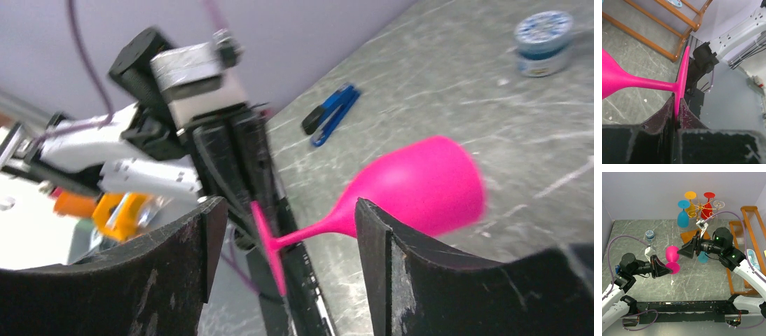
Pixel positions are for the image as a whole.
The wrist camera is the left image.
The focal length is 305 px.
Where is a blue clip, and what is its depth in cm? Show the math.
Pixel: (330, 113)
Endpoints: (309, 135), (356, 88)
Size in the image = sqrt((356 - 309)^2 + (135 - 88)^2) = 66 px
Real size ≈ 14.3 cm
Distance from the camera = focal length * real size / size in the image = 305 * 14.3 / 66 = 66.1 cm
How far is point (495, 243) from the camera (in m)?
0.40
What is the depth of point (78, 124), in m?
0.42
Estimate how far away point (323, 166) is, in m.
0.62
